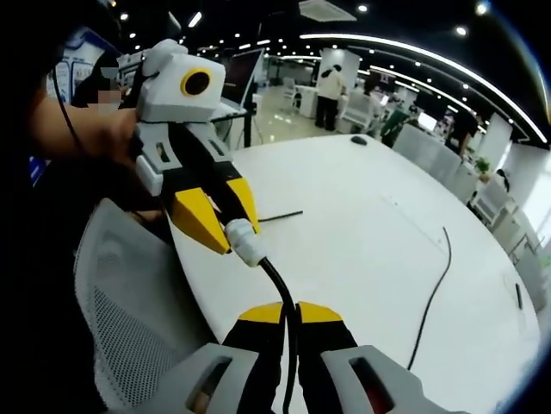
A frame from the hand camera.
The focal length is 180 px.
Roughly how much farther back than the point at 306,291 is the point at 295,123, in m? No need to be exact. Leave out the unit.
3.2
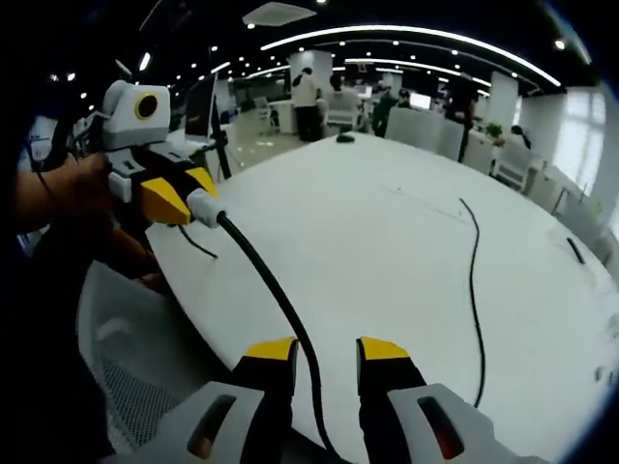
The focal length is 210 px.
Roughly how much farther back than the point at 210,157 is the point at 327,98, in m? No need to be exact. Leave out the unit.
0.8
